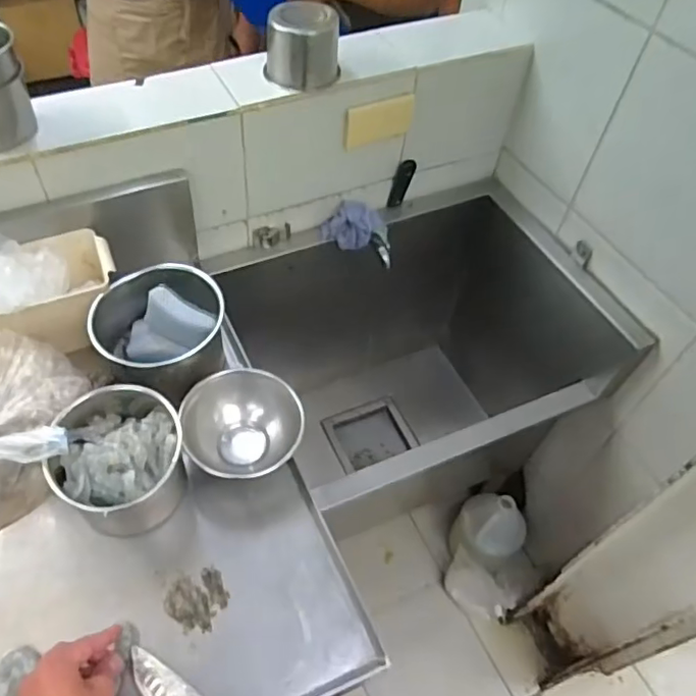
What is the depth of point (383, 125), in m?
0.972
